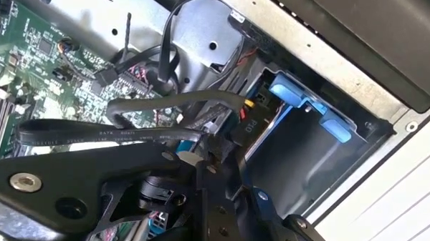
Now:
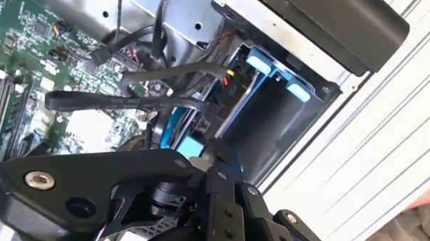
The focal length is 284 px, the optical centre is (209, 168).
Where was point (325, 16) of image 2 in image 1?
[377, 35]
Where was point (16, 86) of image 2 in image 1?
[17, 106]
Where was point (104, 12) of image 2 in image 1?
[114, 29]
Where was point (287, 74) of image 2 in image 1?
[321, 106]
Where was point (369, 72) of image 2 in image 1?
out of view
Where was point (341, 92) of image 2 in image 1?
[394, 132]
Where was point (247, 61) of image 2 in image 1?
[270, 89]
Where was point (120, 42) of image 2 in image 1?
[128, 61]
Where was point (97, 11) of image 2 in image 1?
[106, 29]
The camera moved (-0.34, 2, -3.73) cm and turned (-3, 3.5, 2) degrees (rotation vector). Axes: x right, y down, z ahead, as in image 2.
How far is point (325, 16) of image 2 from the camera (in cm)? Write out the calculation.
Match in image 1: (377, 35)
Lens distortion: small
Corrected for the turn = (377, 35) rotated by (3, -3.5, -2) degrees = (354, 16)
Parallax in x = 354 - 325 = 29 px
Pixels from centre = 354 - 209 = 145 px
Depth = (focal length * move right - pixels from centre * move ahead) / parallax = (284 * (-0.34) - 145 * (-3.73)) / 29 = (-96.56 - (-540.85)) / 29 = 444.29 / 29 = 15.3 cm
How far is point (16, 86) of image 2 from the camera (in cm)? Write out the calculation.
Match in image 1: (17, 106)
Lens distortion: small
Corrected for the turn = (17, 106) rotated by (3, -3.5, -2) degrees = (-15, 94)
Parallax in x = -15 - 16 = -31 px
Pixels from centre = -15 - 209 = -224 px
Depth = (focal length * move right - pixels from centre * move ahead) / parallax = (284 * (-0.34) - (-224) * (-3.73)) / (-31) = (-96.56 - 835.52) / (-31) = -932.08 / (-31) = 30.1 cm
